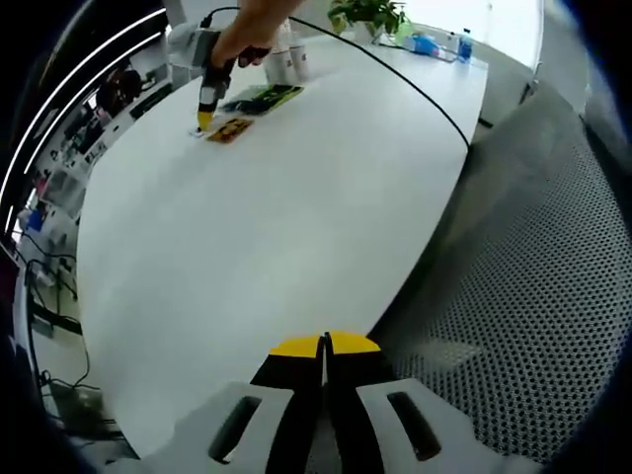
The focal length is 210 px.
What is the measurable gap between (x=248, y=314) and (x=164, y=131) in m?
0.497

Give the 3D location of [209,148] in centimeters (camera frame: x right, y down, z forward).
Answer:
(-16.2, -13.1, 26.0)

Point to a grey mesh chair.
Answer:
(533, 296)

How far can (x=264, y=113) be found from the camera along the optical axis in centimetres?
29.0

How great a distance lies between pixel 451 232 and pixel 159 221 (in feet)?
1.041

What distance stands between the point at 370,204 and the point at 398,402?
154 mm

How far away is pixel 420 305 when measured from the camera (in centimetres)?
13.6

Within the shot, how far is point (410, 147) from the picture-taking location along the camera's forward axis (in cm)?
21.2

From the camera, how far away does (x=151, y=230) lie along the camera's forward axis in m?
0.197

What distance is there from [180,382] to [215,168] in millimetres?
240

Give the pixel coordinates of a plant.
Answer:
(370, 15)

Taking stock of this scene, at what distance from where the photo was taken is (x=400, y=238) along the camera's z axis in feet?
0.521

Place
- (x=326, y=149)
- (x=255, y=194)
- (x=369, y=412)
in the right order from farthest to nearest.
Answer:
(x=326, y=149) > (x=255, y=194) > (x=369, y=412)

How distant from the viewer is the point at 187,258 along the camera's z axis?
172 millimetres

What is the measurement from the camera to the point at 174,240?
0.604ft

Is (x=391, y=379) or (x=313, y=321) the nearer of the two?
(x=391, y=379)

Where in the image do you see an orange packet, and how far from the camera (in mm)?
(230, 129), 278 mm

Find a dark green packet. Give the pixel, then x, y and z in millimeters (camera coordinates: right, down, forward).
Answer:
(262, 99), at (-106, -254, 315)

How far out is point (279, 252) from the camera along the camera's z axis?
164 millimetres

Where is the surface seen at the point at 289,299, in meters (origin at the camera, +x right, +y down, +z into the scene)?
(-0.021, 0.045, 0.145)

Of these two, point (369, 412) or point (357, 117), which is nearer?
point (369, 412)
